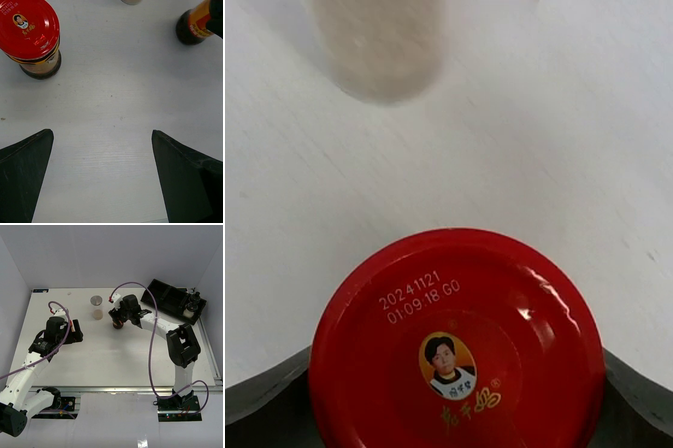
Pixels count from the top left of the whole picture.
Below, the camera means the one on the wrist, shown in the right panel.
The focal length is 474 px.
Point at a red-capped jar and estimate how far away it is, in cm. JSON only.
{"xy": [458, 374], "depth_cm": 9.9}
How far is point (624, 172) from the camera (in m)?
0.256
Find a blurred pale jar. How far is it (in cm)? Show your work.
Location: (377, 43)
Endpoints: (321, 50), (442, 50)
Size in pixels = 442 − 321 = 121 px
Real size ≈ 6.0 cm
Distance = focal length × real size ÷ size in pixels = 474 × 6.0 ÷ 121 = 23.5 cm
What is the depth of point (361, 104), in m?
0.235
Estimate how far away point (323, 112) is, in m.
0.232
